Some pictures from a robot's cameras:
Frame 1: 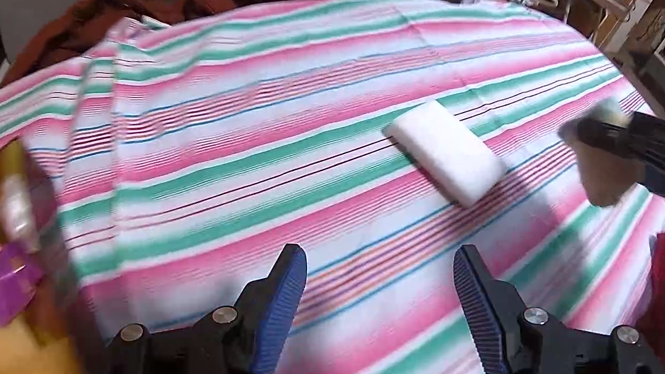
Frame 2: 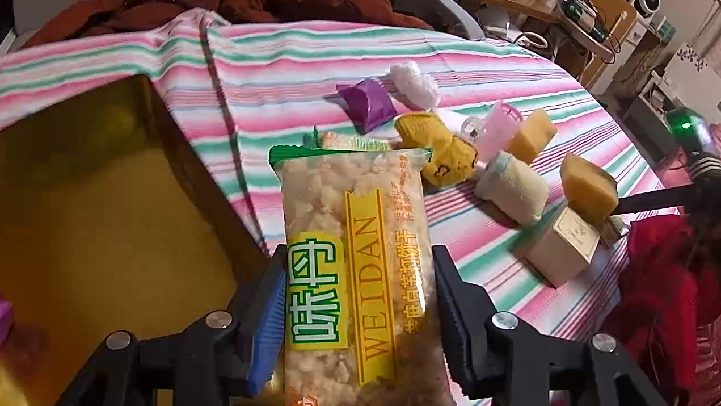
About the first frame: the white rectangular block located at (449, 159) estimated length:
96 mm.
